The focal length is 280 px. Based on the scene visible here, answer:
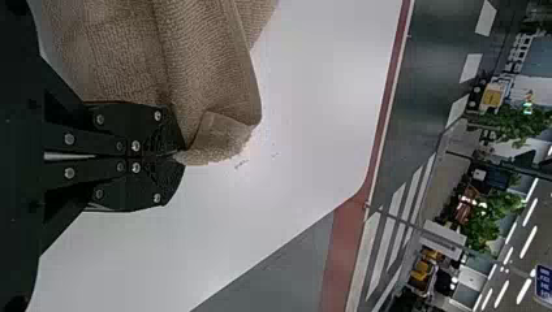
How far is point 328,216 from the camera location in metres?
2.566

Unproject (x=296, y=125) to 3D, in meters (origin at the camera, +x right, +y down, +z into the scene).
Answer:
(0.018, -0.033, 0.321)

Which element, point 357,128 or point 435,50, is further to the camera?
point 435,50

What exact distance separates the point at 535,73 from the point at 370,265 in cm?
1292.3

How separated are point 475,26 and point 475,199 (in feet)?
31.911

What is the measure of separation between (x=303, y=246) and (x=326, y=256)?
599mm

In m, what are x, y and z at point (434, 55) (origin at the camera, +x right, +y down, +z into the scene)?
(2.004, -1.300, 3.653)

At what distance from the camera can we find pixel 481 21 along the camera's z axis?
5.395 m

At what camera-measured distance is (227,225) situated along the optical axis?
28.9cm

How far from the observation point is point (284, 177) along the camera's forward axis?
333 millimetres

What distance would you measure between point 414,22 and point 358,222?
2.225 meters

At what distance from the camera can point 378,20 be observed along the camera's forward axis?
0.393m

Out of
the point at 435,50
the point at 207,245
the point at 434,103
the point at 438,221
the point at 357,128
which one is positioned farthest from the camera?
the point at 438,221

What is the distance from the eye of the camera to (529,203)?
10.994 metres

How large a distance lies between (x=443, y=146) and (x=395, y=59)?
4.203m

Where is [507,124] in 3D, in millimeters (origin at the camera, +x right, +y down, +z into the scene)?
(5724, -777, 7066)

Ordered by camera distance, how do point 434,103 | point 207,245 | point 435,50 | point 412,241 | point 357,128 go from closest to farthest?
point 207,245, point 357,128, point 435,50, point 434,103, point 412,241

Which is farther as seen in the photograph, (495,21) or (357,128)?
(495,21)

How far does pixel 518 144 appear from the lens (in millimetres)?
7140

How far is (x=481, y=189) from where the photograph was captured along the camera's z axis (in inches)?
481.74

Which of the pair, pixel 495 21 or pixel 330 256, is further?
pixel 495 21

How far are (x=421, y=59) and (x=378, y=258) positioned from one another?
3.242 metres

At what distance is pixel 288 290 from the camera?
2384 millimetres
